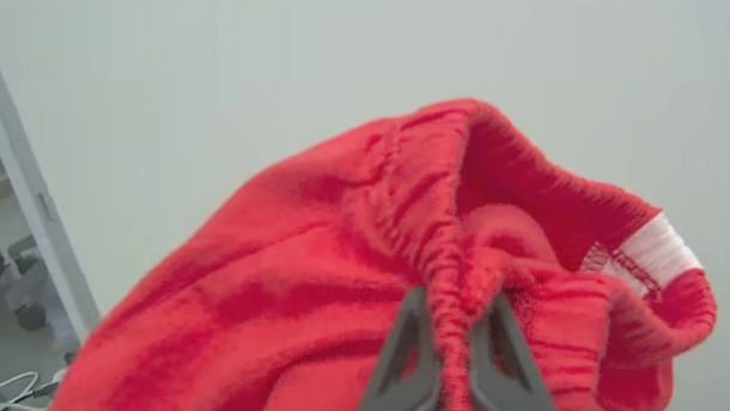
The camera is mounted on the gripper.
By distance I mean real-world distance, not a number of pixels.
straight-line distance the point at (460,6) to the point at (686,225):
260 mm.
sensor-to-point at (460,6) distance:
471 mm.
the point at (700,56) camera distance:
416 mm.
which farther the point at (83,273) or the point at (541,113):
The point at (83,273).
sensor-to-point at (230,153) distance:
597 mm.
the point at (83,273)–the point at (115,206) distance:
115 mm.
the point at (686,225) depth (from camera):
460 mm.
